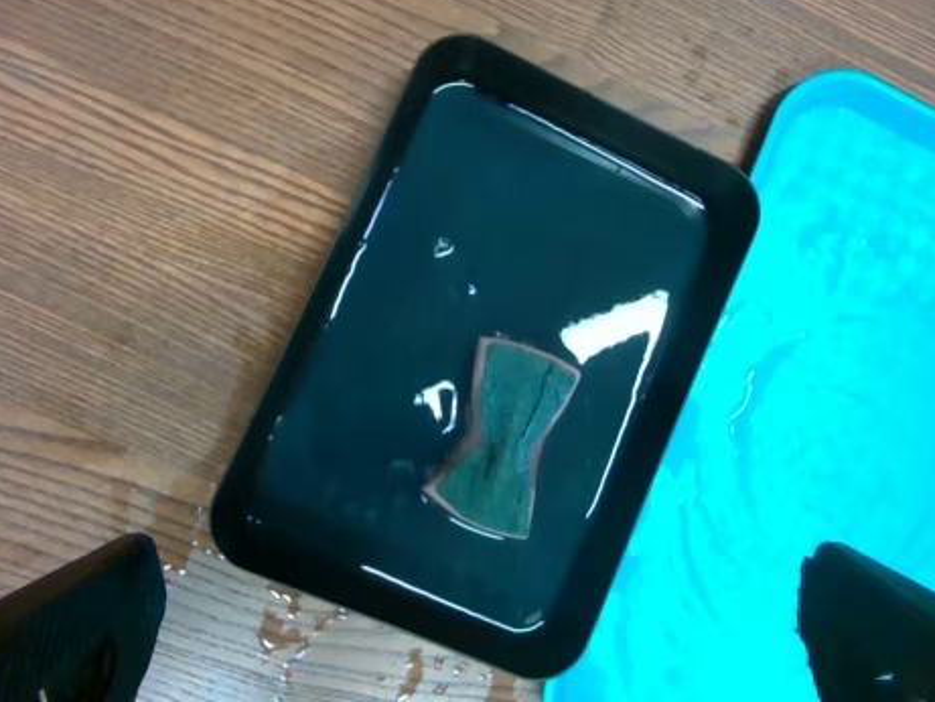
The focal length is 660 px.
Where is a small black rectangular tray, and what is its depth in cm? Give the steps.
Pixel: (437, 479)
Edges: (381, 617), (595, 97)
Span in pixels = sqrt((595 - 381)^2 + (617 - 97)^2) = 562 px
Real span: about 28.3 cm
Depth = focal length * real span / span in pixels = 660 * 28.3 / 562 = 33.2 cm
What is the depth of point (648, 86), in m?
0.371
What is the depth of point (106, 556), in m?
0.083
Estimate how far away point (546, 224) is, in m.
0.354
